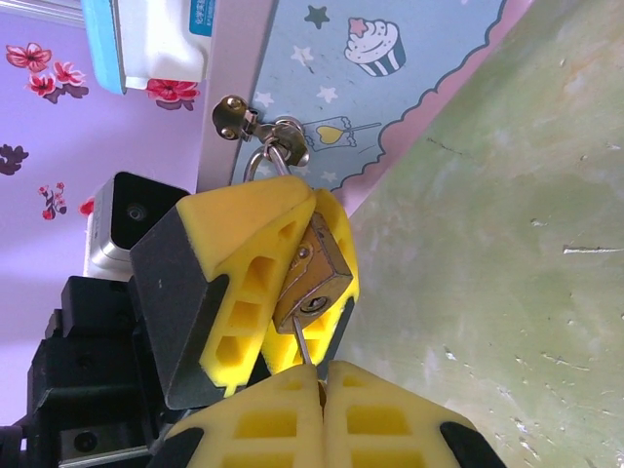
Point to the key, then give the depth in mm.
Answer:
[302,346], 113 mm

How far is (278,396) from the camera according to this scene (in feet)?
0.24

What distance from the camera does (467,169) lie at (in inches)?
6.76

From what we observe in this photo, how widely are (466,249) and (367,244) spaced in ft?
0.30

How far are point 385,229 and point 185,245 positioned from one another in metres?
0.15

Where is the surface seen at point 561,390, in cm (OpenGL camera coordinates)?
(8.3, -5.2, -12.6)

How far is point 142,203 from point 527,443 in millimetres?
187

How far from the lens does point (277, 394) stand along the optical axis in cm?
7.5

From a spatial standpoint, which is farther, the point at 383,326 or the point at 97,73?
the point at 97,73

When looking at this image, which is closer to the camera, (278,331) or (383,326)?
(278,331)

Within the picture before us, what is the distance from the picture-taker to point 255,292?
4.23 inches

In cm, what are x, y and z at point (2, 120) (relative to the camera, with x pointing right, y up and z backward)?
(-55.0, 20.1, -66.2)

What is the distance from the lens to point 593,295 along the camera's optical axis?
0.387ft

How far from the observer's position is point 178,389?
99mm

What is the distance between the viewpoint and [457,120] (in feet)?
0.58

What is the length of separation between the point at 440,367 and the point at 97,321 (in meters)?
0.15

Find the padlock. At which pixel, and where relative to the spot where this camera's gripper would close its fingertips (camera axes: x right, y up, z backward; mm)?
(314, 277), offset (-2, 25, -13)

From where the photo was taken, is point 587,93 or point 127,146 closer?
point 587,93

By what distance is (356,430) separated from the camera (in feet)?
0.23

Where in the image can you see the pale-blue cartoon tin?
(391,78)
